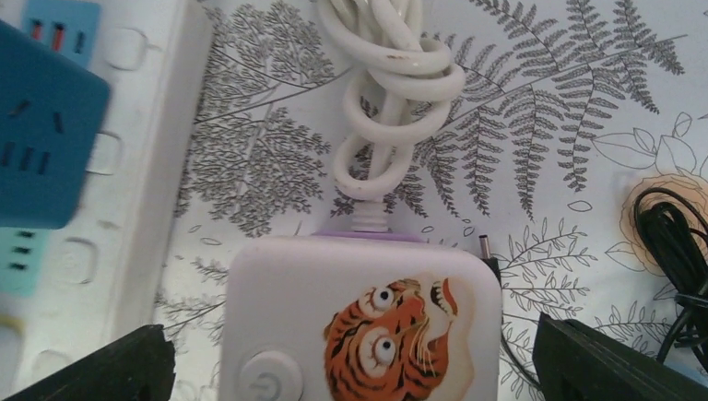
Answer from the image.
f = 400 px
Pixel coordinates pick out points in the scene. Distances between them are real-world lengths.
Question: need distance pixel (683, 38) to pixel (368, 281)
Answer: ~18.0 centimetres

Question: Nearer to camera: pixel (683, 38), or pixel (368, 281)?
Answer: pixel (368, 281)

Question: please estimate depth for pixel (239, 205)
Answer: ~17.5 centimetres

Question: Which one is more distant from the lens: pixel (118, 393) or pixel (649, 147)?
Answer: pixel (649, 147)

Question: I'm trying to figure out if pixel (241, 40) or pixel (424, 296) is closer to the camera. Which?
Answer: pixel (424, 296)

